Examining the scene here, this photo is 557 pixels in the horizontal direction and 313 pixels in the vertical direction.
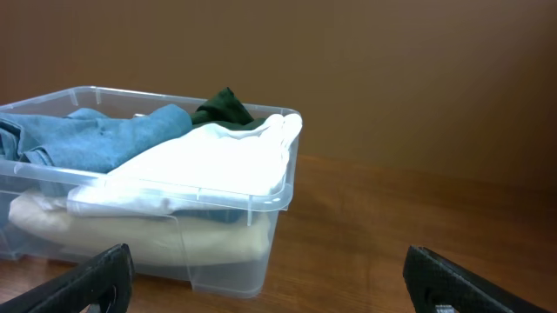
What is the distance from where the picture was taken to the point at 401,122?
0.562 metres

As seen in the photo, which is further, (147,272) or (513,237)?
(513,237)

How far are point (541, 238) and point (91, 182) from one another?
59.9 centimetres

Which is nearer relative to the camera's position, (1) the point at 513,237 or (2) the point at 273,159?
(2) the point at 273,159

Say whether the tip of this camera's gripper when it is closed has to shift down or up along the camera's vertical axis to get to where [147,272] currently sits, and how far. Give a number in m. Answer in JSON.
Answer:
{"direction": "down", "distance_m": 0.091}

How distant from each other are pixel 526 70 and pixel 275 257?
1.736 feet

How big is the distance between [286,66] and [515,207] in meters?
0.490

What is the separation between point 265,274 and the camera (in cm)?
32.4

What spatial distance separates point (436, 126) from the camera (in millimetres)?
552

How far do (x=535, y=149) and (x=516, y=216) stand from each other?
153 mm

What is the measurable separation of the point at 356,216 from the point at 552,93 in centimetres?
41.4

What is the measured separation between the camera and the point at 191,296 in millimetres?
290

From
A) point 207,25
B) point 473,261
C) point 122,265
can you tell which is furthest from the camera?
point 207,25

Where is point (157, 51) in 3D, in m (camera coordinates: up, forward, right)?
(0.221, 0.598, -0.253)

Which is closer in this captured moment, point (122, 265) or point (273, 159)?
point (122, 265)

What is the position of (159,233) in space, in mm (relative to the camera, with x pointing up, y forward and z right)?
(-74, 267, -110)

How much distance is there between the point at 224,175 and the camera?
0.869 feet

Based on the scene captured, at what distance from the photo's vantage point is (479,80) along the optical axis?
502 millimetres

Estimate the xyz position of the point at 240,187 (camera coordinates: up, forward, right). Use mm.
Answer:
(-28, 251, -31)

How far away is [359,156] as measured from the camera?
0.611 meters

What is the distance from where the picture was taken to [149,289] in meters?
0.292

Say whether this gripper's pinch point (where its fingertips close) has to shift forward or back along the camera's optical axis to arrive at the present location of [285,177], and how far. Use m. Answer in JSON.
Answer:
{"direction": "forward", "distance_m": 0.162}

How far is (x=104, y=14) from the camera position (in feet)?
1.921

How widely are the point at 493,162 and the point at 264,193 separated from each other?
542 millimetres

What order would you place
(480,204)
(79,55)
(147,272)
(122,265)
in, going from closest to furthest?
(122,265) < (147,272) < (480,204) < (79,55)

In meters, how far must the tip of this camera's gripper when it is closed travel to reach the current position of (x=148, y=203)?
0.190

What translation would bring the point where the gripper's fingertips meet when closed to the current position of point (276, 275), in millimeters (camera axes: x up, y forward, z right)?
(-103, 229, 1)
